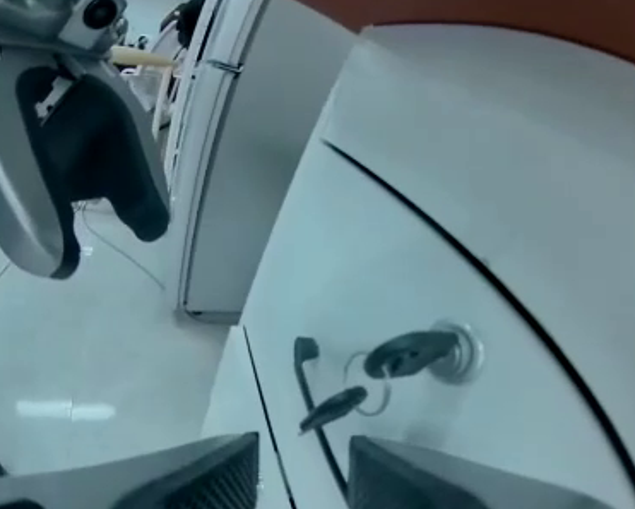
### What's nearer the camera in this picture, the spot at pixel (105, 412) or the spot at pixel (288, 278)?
The spot at pixel (288, 278)

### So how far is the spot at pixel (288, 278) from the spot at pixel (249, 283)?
About 62.0 cm

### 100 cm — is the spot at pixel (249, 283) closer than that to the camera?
Yes

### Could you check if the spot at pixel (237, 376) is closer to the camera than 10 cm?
No

